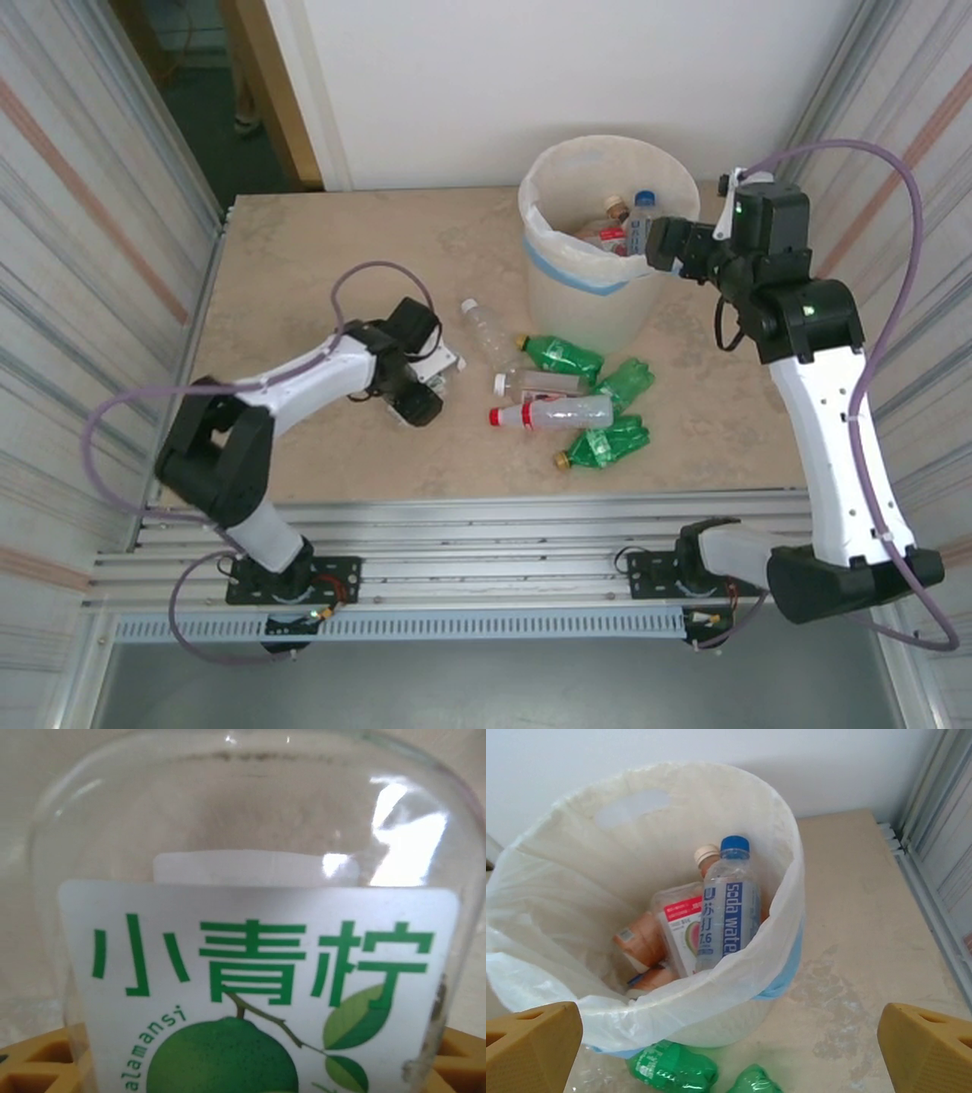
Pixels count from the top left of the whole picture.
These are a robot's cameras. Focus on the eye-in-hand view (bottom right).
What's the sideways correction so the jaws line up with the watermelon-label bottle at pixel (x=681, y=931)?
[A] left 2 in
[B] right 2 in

[A] left 2 in

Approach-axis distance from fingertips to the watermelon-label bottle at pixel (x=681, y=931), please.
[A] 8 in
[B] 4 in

[A] 8 in

